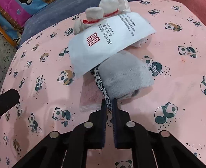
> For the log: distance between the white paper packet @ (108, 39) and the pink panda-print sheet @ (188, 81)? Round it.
5 inches
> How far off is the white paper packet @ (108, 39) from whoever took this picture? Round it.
5 inches
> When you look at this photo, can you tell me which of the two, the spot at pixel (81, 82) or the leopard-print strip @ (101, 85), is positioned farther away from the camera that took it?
the spot at pixel (81, 82)
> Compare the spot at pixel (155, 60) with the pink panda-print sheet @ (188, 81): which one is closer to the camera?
the pink panda-print sheet @ (188, 81)
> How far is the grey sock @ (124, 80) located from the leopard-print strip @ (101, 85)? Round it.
1 inch
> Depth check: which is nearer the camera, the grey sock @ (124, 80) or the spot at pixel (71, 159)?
the spot at pixel (71, 159)
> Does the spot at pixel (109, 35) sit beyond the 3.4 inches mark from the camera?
yes
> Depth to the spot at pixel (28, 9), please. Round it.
20 inches
